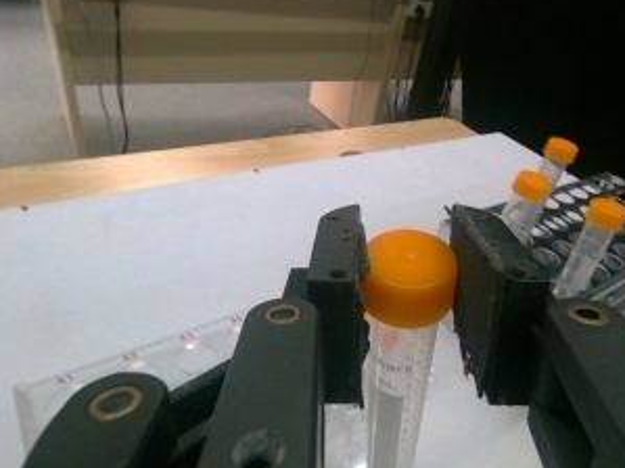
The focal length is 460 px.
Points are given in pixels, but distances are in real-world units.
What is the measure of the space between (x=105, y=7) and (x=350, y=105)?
1073 millimetres

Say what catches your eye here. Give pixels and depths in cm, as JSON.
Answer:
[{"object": "tube", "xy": [398, 372], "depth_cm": 10.9}]

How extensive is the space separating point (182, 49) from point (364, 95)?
0.754m

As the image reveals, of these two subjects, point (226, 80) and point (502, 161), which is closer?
point (502, 161)

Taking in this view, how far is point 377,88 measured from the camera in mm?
1853

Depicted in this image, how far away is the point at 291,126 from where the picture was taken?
2.217 metres

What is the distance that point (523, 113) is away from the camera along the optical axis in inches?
51.59

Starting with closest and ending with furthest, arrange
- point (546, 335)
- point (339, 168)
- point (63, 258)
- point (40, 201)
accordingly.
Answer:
1. point (546, 335)
2. point (63, 258)
3. point (40, 201)
4. point (339, 168)

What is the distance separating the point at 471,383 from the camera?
0.959 ft

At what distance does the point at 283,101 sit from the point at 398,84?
2.512 feet

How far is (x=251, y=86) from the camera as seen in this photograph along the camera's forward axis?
8.366 ft

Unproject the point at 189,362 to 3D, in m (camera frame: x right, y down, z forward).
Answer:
(-0.053, 0.055, 0.201)

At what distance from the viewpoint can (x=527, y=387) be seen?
0.255ft

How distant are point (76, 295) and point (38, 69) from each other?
98.94 inches

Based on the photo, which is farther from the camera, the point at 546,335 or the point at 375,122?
the point at 375,122

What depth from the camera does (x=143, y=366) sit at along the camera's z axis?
0.196 meters

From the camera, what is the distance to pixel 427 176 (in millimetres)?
515

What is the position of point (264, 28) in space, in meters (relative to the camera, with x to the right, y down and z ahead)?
(-0.158, -0.698, 1.563)
